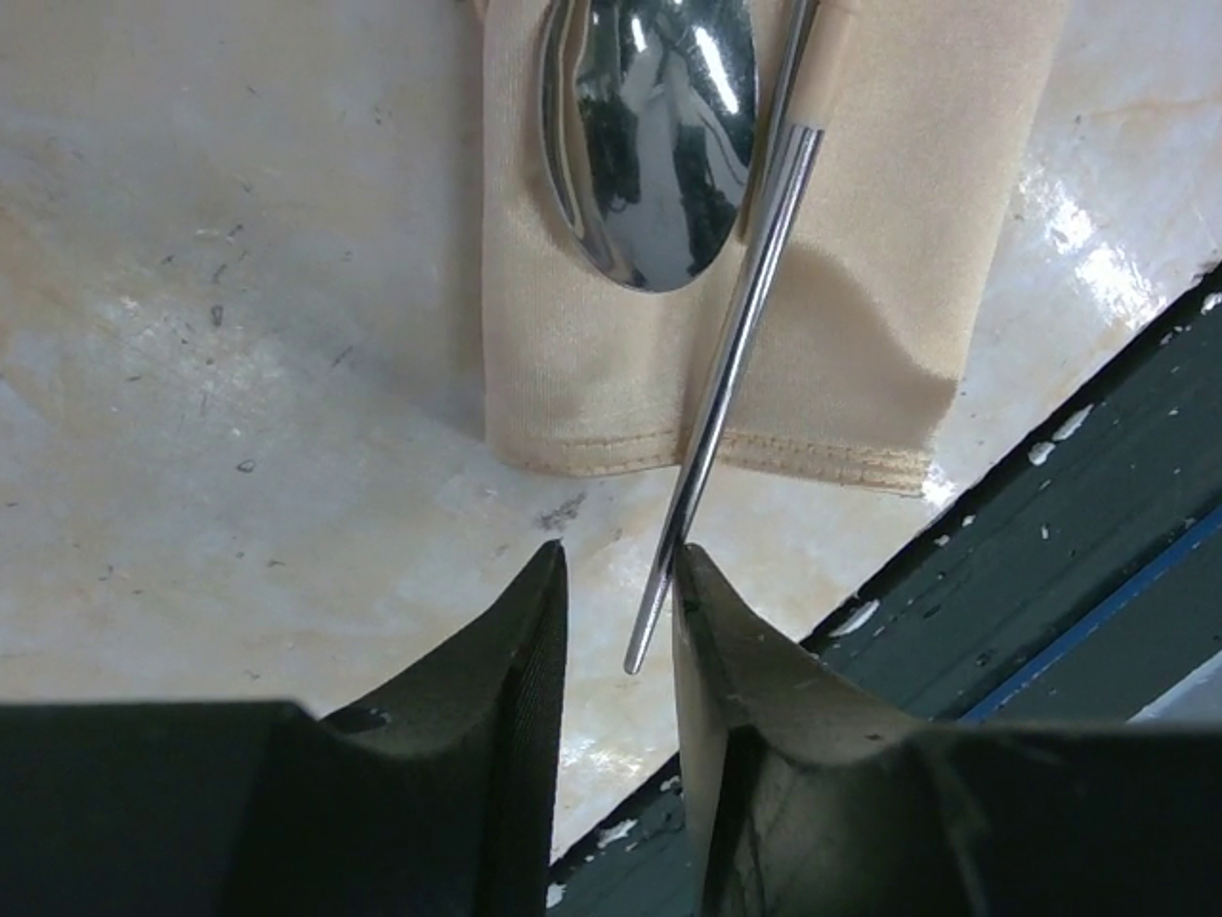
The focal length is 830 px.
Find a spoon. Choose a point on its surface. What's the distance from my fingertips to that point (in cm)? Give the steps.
Where the fingertips would meet: at (620, 566), depth ≈ 14.9 cm
Spoon: at (650, 67), depth ≈ 10.8 cm
Ahead = object depth − fingertip depth = 10.8 − 14.9 = -4.1 cm
Right of the fingertips ≈ 0.4 cm
Down from the fingertips ≈ -7.0 cm
Total distance = √(ahead² + right² + down²) = √((-4.1)² + 0.4² + (-7.0)²) = 8.1 cm
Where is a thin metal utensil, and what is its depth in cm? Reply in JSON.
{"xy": [823, 48], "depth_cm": 11.7}
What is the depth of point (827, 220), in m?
0.130
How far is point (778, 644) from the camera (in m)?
0.098
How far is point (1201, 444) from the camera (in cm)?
19.8
